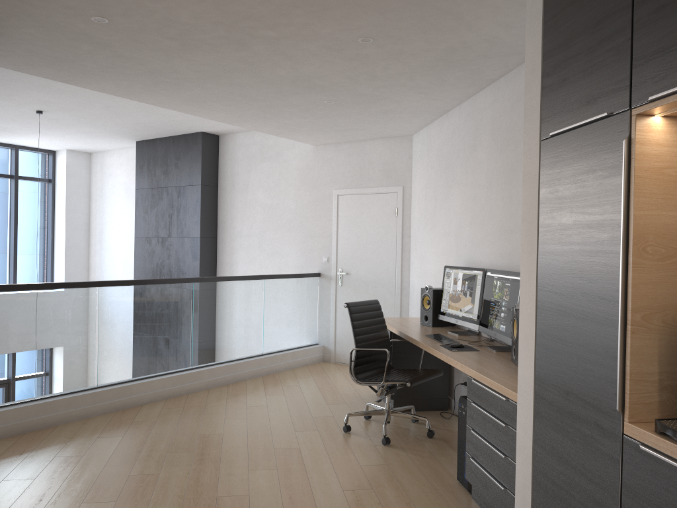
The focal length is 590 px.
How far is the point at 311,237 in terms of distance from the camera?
7.43 metres

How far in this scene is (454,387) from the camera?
5.18 meters

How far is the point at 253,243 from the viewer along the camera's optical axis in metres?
8.02

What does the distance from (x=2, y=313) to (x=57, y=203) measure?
21.1 feet

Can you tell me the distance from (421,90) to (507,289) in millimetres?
1836

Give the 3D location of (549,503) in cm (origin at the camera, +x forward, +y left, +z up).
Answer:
(243, -88, -103)

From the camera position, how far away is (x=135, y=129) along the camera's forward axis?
815cm

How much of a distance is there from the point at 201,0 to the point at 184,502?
270cm

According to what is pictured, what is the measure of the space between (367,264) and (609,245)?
4.91 meters

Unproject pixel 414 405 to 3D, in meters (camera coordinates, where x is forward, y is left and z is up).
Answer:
(5.12, -0.67, -1.32)

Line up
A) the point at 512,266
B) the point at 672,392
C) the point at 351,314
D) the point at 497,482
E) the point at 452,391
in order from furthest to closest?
the point at 452,391
the point at 351,314
the point at 512,266
the point at 497,482
the point at 672,392

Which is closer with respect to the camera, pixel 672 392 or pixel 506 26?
pixel 672 392

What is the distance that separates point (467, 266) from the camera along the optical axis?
4.94 meters

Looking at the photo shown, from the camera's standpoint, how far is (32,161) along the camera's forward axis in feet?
32.7

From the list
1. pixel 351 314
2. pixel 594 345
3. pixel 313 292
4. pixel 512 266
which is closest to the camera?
pixel 594 345

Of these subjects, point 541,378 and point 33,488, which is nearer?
point 541,378

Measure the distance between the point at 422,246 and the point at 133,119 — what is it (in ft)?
13.3

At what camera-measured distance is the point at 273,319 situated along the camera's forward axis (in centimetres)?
668

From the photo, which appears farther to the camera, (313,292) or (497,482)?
(313,292)

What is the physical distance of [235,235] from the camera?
8.22 m

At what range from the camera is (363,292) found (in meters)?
6.96

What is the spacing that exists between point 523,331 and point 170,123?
6.18 m

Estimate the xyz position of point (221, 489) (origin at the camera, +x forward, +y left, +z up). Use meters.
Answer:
(3.40, 0.68, -1.37)
